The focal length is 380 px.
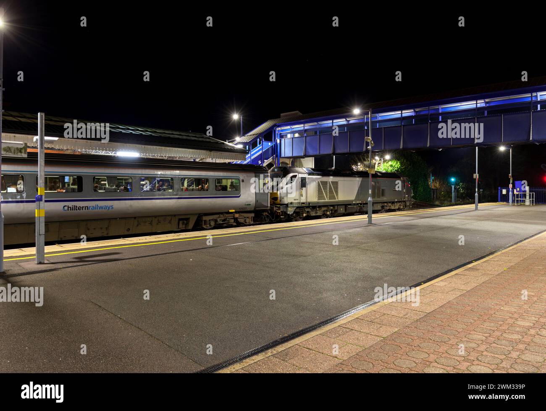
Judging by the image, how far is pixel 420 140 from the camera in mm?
30844

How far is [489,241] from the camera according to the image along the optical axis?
14578 mm

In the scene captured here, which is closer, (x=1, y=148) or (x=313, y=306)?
(x=313, y=306)

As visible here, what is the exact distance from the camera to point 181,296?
7230 mm

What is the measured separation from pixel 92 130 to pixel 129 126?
510cm

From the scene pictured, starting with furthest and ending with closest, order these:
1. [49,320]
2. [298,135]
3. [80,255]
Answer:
[298,135] → [80,255] → [49,320]

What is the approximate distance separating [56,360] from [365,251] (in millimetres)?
9492

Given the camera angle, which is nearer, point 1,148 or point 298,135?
point 1,148

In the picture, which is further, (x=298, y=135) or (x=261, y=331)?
(x=298, y=135)

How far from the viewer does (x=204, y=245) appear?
13133mm

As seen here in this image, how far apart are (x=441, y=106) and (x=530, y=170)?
153 ft

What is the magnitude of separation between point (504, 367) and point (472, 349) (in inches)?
19.2

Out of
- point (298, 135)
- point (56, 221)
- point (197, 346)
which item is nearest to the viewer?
point (197, 346)

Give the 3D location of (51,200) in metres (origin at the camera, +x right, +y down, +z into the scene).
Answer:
(-8.09, -0.19, 13.87)

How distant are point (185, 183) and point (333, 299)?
12.2 m

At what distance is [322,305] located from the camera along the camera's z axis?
6758mm

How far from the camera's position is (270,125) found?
44125 mm

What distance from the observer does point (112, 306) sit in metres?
6.60

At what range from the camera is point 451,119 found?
92.5 ft

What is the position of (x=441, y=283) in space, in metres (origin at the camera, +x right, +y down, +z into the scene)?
(3.57, 1.65, 8.03)

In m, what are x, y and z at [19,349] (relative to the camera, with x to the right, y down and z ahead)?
(-3.23, 1.83, 4.82)

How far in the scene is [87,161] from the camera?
48.8ft

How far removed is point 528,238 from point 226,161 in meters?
22.5
